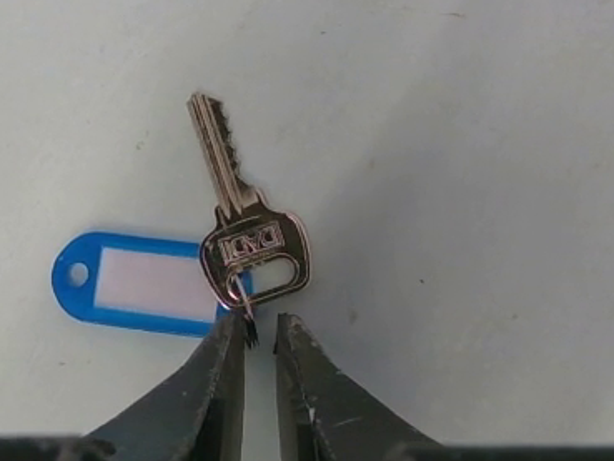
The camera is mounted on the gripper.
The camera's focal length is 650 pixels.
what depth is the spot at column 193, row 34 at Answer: Approximately 6 in.
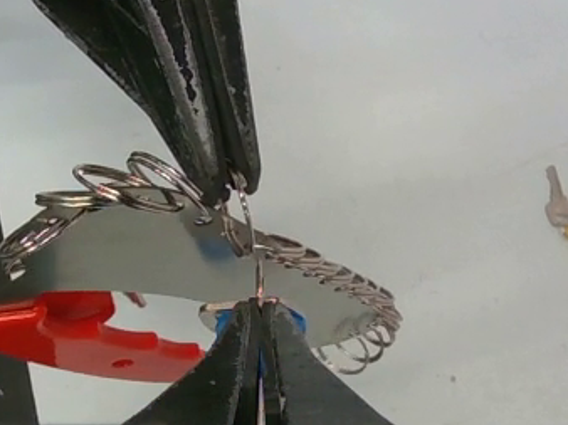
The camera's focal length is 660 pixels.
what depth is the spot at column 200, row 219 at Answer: Approximately 6 in.
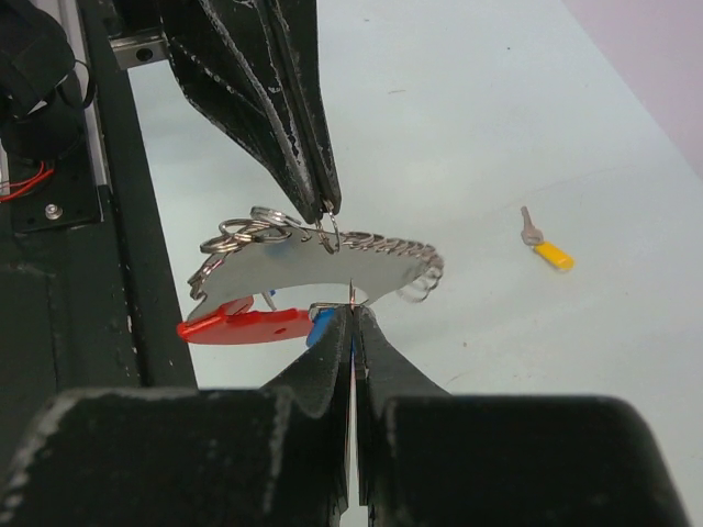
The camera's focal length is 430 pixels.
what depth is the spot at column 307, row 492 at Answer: Approximately 2 in.
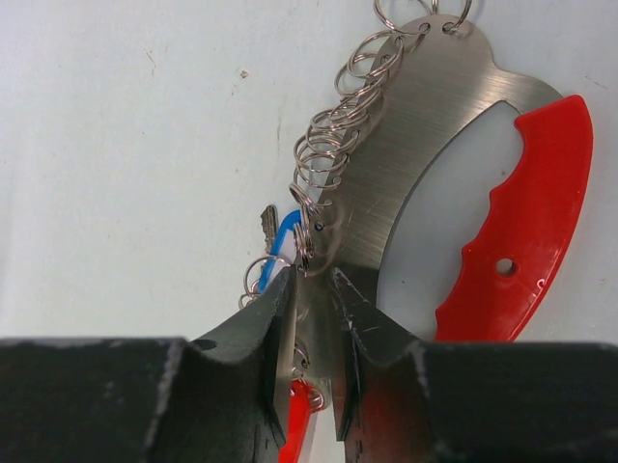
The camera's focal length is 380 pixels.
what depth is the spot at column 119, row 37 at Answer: Approximately 9 in.
